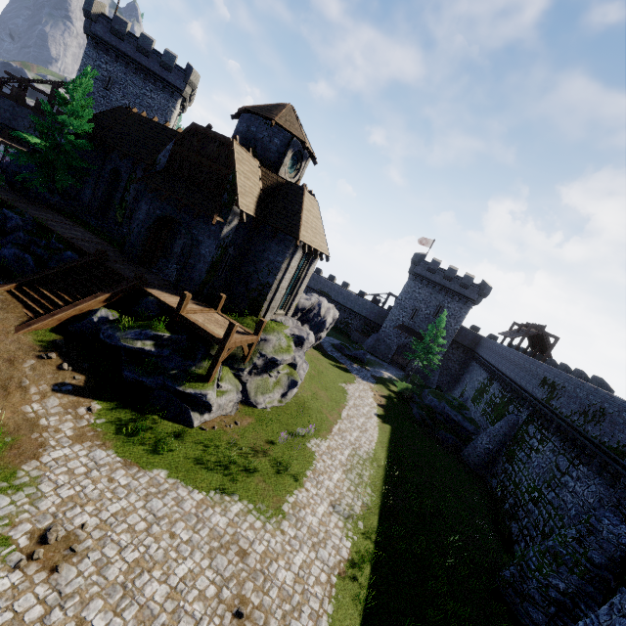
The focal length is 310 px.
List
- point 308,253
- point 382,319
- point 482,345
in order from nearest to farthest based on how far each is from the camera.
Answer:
point 308,253 < point 482,345 < point 382,319

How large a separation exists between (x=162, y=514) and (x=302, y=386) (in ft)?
44.9

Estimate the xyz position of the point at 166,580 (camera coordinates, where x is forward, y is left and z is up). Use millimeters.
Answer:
(8422, 3935, -7198)

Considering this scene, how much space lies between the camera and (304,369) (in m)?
24.5

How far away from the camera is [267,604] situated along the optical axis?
9.02 m

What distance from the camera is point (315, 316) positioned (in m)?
27.2

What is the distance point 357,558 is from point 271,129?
23290 mm

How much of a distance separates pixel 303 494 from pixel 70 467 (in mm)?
8798

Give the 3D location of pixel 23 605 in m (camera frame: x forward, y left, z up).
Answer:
(6.79, 6.27, -6.35)

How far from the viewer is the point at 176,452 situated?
12.6m

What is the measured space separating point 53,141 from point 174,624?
89.9 ft

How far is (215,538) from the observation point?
10.1 m

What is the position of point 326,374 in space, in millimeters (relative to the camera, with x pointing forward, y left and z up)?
(29125, -1229, -5688)

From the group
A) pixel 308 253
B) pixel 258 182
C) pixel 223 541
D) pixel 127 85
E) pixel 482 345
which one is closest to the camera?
pixel 223 541

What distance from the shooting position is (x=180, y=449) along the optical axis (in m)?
12.9

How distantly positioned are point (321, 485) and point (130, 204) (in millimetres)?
23058

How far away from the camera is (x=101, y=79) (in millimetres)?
35281

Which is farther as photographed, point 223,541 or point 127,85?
point 127,85

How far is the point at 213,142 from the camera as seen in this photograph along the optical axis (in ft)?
58.1

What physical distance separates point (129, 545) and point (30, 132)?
155 feet

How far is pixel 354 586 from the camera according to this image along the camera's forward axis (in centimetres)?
1087

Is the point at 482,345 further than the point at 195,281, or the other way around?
the point at 482,345

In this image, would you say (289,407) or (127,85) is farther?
(127,85)
